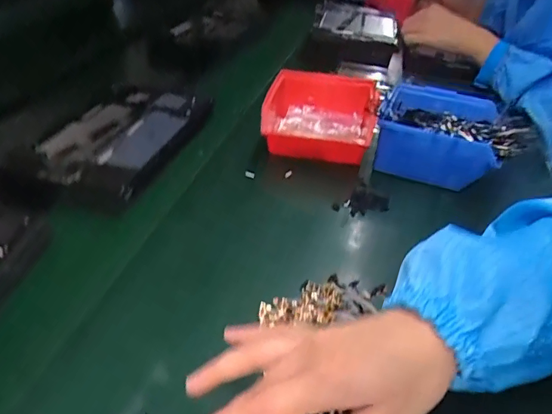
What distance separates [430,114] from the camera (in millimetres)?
545

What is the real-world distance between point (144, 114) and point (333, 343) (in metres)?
0.437

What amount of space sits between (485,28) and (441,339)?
0.714m

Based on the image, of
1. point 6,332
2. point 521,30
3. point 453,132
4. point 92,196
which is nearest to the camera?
point 6,332

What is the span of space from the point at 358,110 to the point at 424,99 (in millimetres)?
89

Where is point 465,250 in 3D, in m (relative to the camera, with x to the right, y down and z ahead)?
(0.110, 0.025, 0.266)

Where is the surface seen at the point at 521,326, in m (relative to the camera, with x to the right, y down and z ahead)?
(0.133, 0.065, 0.250)

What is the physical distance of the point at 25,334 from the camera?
0.339 metres

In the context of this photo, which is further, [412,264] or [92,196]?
[92,196]

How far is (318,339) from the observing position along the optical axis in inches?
9.97

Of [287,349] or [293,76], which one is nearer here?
[287,349]

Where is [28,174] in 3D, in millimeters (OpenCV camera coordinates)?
(-247, -33, 461)

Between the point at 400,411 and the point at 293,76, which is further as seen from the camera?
the point at 293,76

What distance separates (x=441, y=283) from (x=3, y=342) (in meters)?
0.299

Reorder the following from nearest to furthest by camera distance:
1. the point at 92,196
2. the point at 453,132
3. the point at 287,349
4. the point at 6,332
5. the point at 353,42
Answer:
the point at 287,349
the point at 6,332
the point at 92,196
the point at 453,132
the point at 353,42

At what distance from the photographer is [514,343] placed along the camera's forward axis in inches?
9.77

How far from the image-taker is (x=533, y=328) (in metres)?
0.251

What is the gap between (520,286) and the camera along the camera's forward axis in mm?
257

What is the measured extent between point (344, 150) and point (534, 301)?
28.8cm

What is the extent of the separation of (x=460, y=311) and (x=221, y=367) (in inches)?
5.48

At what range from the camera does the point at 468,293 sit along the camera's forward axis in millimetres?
255

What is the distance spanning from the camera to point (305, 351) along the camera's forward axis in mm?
250

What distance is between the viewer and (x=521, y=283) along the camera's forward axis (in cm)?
25.8
